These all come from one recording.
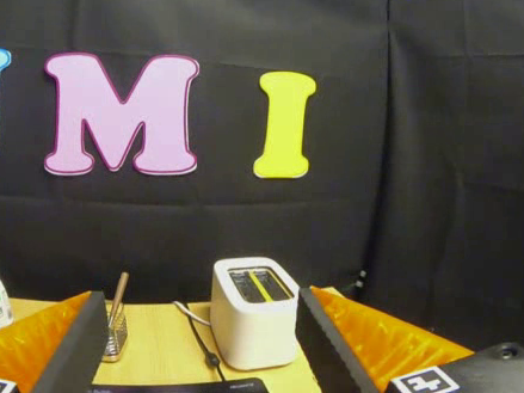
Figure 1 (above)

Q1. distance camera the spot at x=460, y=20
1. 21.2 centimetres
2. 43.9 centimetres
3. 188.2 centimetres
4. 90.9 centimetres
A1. 4.

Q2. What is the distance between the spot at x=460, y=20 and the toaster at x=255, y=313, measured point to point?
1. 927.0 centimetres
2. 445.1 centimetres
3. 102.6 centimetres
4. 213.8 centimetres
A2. 3.

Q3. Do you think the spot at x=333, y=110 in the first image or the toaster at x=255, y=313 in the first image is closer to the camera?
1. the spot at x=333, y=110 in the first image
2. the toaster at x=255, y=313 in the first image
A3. 2.

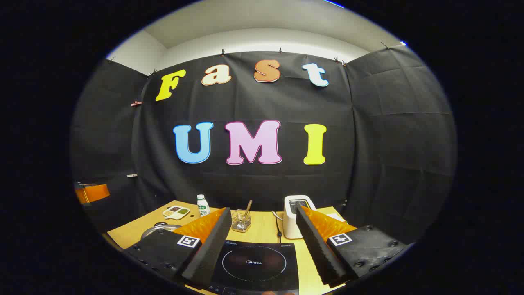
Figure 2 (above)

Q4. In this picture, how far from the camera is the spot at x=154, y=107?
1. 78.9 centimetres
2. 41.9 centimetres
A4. 1.

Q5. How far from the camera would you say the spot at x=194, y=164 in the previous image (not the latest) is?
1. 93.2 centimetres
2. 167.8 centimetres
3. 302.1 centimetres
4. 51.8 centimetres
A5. 1.

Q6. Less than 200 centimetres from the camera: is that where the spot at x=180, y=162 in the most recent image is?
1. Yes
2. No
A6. 1.

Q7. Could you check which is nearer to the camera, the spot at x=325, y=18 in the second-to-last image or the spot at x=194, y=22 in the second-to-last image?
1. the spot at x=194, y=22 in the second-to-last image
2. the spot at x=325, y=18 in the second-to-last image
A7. 1.

